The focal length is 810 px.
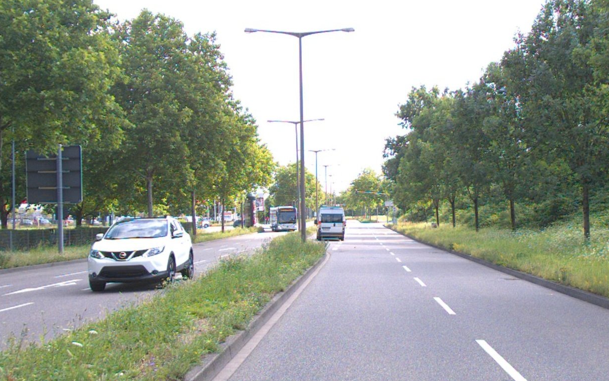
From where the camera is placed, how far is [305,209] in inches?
1575

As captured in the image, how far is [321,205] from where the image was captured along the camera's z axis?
6578cm

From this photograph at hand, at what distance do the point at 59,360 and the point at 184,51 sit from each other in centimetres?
5421

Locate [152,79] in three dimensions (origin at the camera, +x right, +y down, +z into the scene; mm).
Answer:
(-9979, -6963, 54738)

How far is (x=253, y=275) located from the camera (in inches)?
670

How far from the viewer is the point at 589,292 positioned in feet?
51.9

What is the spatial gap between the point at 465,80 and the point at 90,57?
22.7 meters

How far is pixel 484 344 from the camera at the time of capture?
997cm

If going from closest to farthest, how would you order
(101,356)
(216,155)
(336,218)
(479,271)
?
(101,356) → (479,271) → (216,155) → (336,218)

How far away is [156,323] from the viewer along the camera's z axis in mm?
10024

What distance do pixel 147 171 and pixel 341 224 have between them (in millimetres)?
15412

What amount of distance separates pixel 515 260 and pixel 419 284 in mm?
6382

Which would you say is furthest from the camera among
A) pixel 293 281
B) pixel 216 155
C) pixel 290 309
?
pixel 216 155

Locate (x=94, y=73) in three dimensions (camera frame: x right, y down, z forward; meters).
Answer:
(-7.84, -4.18, 31.27)

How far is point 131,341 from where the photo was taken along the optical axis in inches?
310

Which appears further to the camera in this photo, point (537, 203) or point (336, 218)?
point (336, 218)

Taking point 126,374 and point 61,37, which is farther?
point 61,37

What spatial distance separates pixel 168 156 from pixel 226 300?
46885 mm

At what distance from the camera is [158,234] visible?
2057cm

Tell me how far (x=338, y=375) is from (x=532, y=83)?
79.2 feet

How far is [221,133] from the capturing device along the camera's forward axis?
60799 millimetres

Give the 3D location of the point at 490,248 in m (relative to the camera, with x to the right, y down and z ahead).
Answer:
(7.30, 2.16, 31.07)

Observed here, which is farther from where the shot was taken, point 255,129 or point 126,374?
point 255,129
